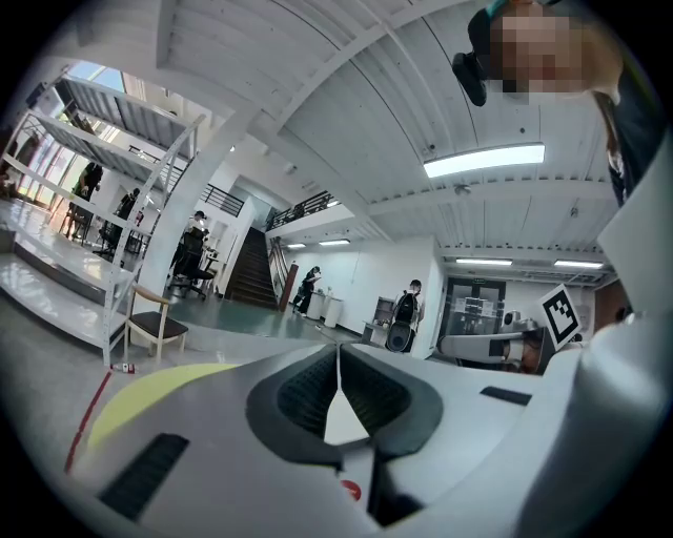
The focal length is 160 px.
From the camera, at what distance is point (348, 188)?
2457 mm

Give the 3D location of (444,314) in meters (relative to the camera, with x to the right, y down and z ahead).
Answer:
(3.475, 1.487, 4.432)

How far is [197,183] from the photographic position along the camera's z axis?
1.13 m

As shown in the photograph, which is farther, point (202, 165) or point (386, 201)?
point (386, 201)

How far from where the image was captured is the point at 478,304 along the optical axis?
12.563 ft

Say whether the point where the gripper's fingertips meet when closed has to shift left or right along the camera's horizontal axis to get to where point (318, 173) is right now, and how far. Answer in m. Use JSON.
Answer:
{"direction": "left", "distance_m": 0.265}

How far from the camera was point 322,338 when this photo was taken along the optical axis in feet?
8.46

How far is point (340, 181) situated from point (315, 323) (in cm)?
306.2

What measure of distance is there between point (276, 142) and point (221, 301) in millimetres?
2779

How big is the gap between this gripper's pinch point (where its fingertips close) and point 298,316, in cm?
387.3

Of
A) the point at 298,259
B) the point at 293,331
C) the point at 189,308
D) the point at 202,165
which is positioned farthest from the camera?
the point at 298,259

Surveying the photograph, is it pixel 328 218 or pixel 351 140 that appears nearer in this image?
pixel 351 140

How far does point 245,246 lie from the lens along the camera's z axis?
3142 millimetres

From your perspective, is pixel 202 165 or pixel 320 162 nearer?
pixel 202 165

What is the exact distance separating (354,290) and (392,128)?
331.1 cm

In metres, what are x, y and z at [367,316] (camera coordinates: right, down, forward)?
(0.711, 1.097, 3.478)

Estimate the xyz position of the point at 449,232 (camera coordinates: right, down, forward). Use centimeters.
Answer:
(229.8, -72.9, 278.6)

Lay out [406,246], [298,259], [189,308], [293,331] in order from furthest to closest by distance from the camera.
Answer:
1. [298,259]
2. [406,246]
3. [293,331]
4. [189,308]

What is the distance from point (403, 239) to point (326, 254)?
2365 mm

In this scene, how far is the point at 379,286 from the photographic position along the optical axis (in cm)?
354.2

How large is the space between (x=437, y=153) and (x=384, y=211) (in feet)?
4.12

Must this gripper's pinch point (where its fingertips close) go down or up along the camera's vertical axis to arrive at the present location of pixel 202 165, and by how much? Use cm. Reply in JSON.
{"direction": "up", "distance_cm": 106.7}

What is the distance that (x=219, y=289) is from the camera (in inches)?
115.65

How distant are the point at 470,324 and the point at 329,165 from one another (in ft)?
18.22

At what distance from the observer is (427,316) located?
10.055 ft

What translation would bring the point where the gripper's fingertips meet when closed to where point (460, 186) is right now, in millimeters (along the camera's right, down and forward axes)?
(1395, -986, 1303)

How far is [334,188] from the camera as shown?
7.545ft
